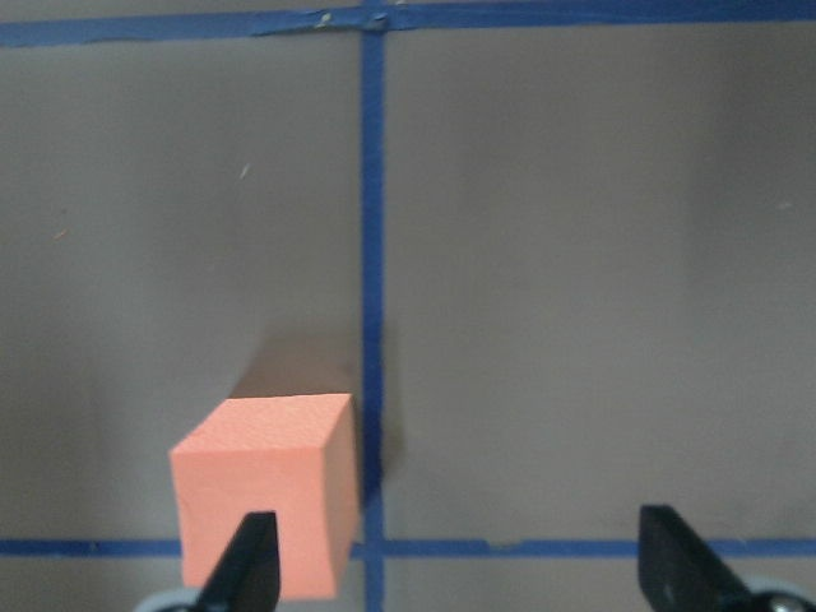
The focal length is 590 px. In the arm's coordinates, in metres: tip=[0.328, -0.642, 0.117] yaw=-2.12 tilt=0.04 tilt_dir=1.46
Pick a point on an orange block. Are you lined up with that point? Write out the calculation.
Orange block: at (264, 453)
Spot straight below the gripper: (446, 405)
Offset right in the image ≈ -0.068 m
Offset up in the image ≈ -0.002 m
Image right, in the arm's axes = (cos(yaw), sin(yaw)) = (cos(-2.12), sin(-2.12)) = (-0.522, -0.853)
Image up, in the arm's axes = (-sin(yaw), cos(yaw)) = (0.853, -0.522)
Move = offset right × image right + offset up × image up = -0.068 × (-0.522, -0.853) + (-0.002) × (0.853, -0.522) = (0.034, 0.059) m
Goal = tip + move = (0.328, -0.642) + (0.034, 0.059) = (0.362, -0.583) m
Length of the move = √(0.034² + 0.059²) = 0.068 m
Lined up (within 0.02 m)? 0.068 ≥ 0.02, so no
